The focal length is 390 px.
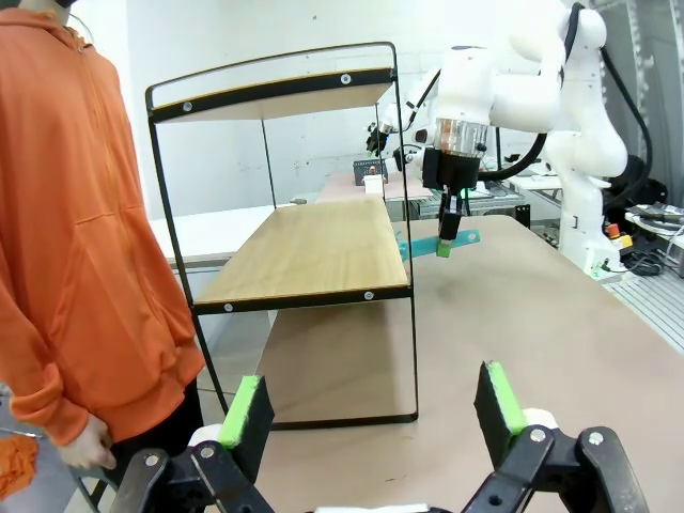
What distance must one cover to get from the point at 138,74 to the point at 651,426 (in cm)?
231.7

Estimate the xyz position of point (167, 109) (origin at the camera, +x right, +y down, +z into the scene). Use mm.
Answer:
(-144, -125, 278)

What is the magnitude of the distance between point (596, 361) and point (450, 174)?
350mm

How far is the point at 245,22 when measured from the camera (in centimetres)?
311.4

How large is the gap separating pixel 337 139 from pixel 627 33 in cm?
318.7

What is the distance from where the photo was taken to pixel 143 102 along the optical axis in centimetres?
177.0

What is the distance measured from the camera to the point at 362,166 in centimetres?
224.4

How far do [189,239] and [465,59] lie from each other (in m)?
1.027

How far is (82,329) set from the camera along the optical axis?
1.398 feet

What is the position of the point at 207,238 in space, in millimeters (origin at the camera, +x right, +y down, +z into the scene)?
(-444, -78, 1221)

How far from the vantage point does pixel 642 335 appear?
44.5cm

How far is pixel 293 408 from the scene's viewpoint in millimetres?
426

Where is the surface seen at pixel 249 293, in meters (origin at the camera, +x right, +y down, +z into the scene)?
(-0.086, 0.028, 0.350)

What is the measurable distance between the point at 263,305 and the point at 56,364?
318 mm

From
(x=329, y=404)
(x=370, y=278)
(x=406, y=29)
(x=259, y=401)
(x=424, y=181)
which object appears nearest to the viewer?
(x=259, y=401)

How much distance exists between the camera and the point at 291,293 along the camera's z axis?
1.113ft

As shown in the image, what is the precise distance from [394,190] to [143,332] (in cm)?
171.5

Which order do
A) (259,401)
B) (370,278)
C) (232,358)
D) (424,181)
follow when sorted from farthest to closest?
(232,358) > (424,181) > (370,278) > (259,401)

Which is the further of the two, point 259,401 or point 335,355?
point 335,355

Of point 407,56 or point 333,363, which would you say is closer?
point 333,363

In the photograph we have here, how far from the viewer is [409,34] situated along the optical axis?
3170mm

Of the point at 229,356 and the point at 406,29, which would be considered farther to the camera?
the point at 406,29

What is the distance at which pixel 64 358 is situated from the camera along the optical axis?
1.326ft
